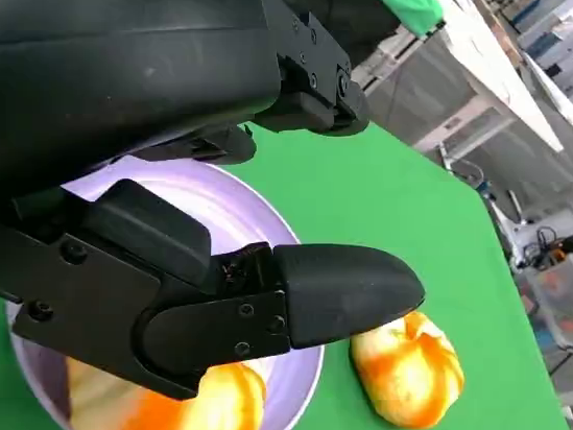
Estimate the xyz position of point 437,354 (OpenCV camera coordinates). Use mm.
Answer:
(120, 111, 324)

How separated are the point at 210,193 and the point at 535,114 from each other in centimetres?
131.4

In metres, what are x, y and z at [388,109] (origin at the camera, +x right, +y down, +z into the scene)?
(0.645, -0.672, 2.593)

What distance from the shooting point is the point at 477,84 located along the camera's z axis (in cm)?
109.6

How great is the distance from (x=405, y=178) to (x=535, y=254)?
7.504 ft

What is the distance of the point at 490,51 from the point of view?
4.330 ft

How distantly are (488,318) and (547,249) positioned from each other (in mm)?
2269

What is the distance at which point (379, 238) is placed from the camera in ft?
1.455

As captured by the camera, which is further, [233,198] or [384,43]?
[384,43]

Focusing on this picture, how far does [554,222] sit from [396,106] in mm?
1190

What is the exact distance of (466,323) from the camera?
0.459 m

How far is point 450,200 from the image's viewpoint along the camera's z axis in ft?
2.025

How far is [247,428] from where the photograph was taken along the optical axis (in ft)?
0.632

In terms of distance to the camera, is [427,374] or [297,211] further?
[297,211]

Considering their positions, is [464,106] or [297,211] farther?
[464,106]

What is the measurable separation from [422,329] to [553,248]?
8.111ft

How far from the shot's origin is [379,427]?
0.309 metres

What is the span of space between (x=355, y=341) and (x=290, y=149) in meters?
0.204

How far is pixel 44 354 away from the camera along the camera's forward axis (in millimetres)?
189

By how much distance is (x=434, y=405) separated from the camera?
295mm

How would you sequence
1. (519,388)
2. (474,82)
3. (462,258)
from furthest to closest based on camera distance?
(474,82)
(462,258)
(519,388)

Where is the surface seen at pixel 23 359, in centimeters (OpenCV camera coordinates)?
(-11.2, 6.2, 17.4)

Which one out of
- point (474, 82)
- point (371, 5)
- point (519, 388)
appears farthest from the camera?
point (474, 82)
